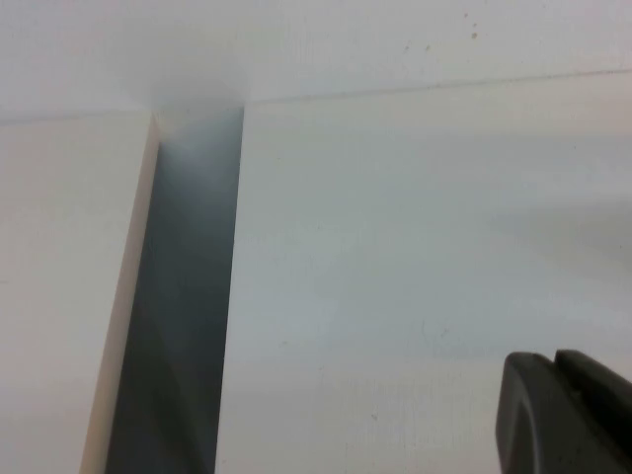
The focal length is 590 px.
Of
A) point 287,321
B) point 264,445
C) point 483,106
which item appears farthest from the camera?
point 483,106

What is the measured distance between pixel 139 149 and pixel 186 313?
29.5cm

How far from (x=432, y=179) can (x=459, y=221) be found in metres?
0.058

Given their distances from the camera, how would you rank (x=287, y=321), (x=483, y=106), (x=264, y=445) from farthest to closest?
1. (x=483, y=106)
2. (x=287, y=321)
3. (x=264, y=445)

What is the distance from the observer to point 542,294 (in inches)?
14.31

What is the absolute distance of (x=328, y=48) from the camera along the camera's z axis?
57.0cm

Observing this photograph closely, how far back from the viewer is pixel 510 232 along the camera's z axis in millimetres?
410

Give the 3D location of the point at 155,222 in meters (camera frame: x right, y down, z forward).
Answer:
(-0.181, -0.026, 0.691)

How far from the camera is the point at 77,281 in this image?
1.351 ft

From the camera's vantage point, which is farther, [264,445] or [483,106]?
[483,106]

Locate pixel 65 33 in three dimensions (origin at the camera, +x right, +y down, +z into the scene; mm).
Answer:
(-226, -195, 553)

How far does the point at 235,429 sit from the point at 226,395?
0.022 m

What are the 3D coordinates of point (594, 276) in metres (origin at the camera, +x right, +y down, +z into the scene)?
(0.175, 0.020, 0.372)

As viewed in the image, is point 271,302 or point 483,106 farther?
point 483,106

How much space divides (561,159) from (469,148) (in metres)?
0.071

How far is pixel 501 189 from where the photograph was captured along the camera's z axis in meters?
0.452

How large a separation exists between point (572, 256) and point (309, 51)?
1.035 ft

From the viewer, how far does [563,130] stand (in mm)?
510

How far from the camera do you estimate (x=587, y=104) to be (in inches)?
21.34

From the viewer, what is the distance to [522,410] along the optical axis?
9.6cm

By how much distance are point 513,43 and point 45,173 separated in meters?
0.446

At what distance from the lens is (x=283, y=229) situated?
0.433 meters
